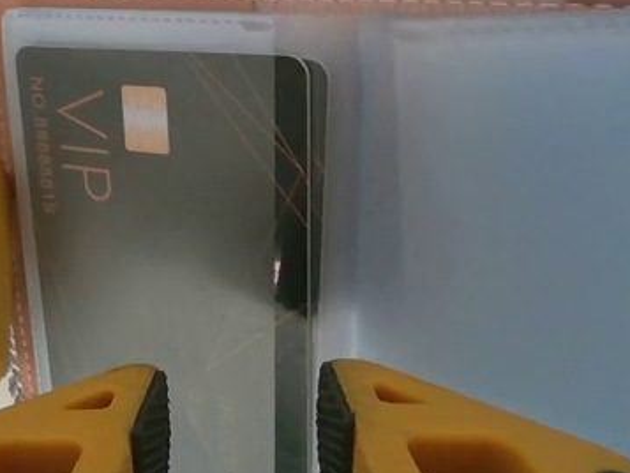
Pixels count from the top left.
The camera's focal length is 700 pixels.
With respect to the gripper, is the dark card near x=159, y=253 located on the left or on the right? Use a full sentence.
Relative to the end effector, the dark card near x=159, y=253 falls on the left.

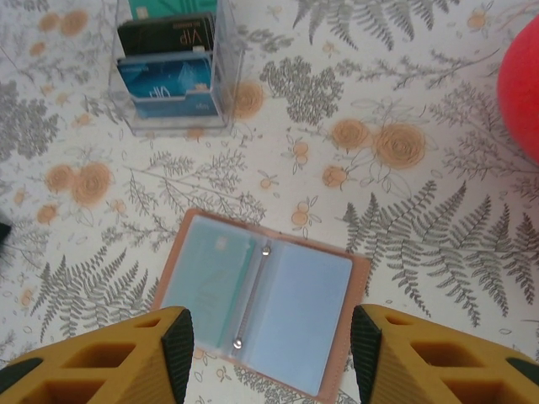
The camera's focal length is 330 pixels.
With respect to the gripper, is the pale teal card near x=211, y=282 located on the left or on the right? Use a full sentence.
Relative to the end effector, the pale teal card near x=211, y=282 falls on the left.

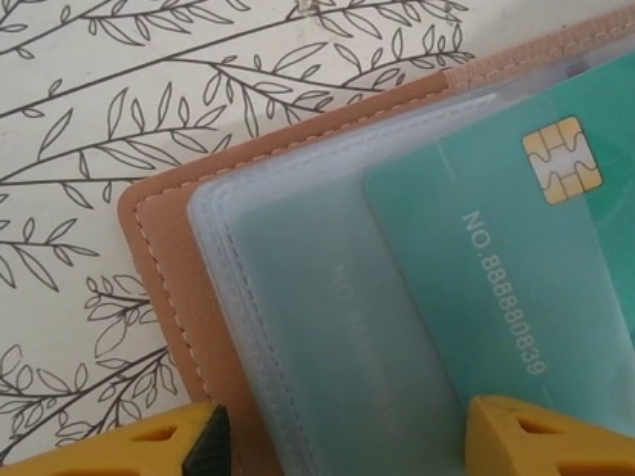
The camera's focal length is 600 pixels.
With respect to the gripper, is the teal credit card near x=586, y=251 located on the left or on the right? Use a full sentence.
Relative to the end effector, the teal credit card near x=586, y=251 falls on the right.

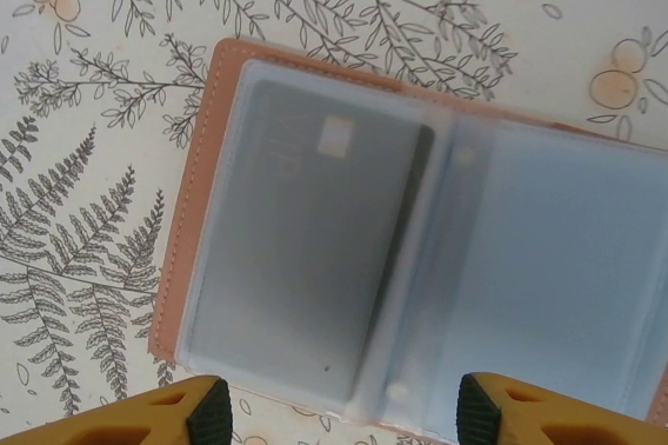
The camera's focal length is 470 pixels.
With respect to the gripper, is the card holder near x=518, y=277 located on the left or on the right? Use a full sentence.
Relative to the end effector, the card holder near x=518, y=277 falls on the right.

